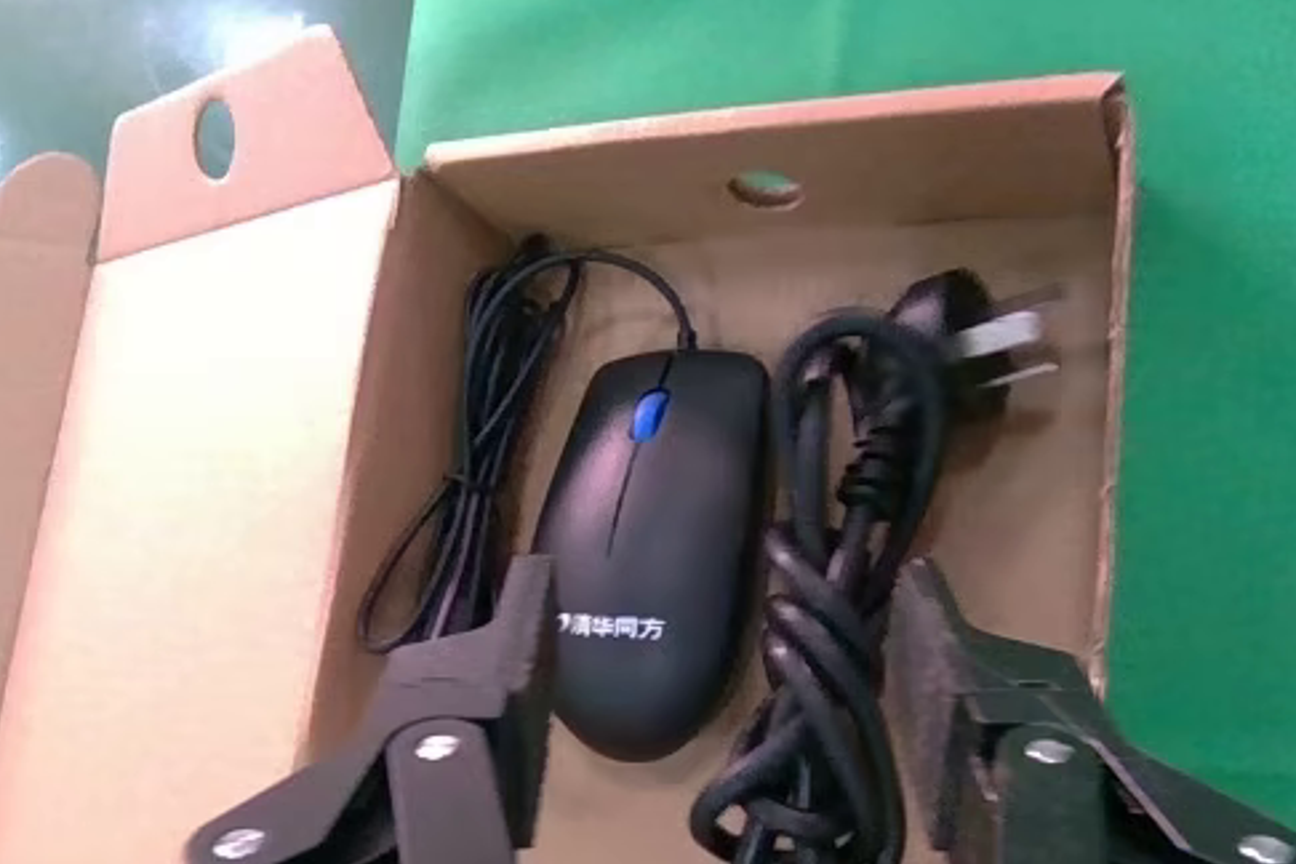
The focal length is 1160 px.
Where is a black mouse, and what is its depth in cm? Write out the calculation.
Position in the image: (652, 518)
Opposite edges: (607, 757), (682, 353)
Apparent size = sqrt((682 - 607)^2 + (757 - 353)^2) = 411 px
True size: about 10.1 cm
Distance = focal length * true size / apparent size = 1160 * 10.1 / 411 = 28.5 cm
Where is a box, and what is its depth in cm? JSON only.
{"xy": [38, 782], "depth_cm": 37.2}
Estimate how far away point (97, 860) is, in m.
0.35
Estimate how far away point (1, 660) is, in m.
0.39
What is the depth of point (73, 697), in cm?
37.1
